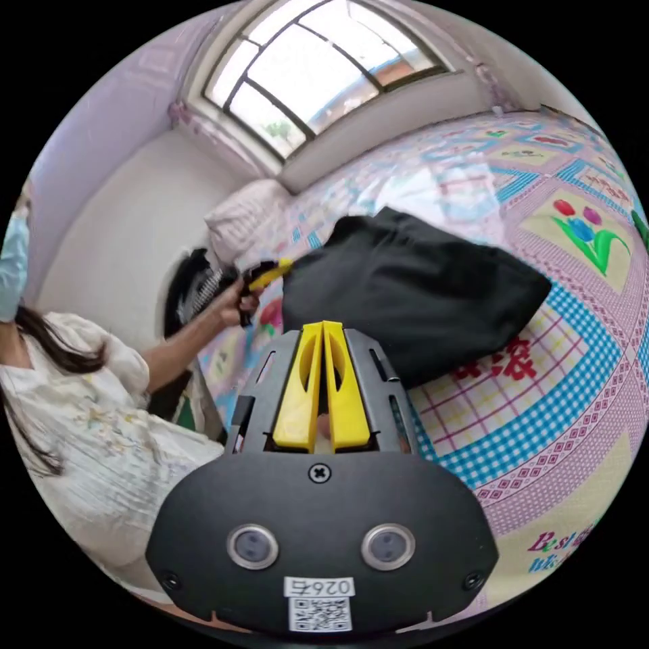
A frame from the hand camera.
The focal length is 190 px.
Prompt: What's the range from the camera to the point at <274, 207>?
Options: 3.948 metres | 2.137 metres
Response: 2.137 metres

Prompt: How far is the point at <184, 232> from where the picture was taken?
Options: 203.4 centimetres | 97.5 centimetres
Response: 203.4 centimetres

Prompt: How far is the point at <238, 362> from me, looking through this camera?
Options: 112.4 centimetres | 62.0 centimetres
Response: 62.0 centimetres

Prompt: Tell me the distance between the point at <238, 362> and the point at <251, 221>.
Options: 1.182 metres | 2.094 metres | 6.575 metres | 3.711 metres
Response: 2.094 metres

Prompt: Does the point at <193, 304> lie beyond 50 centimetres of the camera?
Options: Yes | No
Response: Yes

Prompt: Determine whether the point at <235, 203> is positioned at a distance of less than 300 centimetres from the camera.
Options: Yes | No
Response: Yes

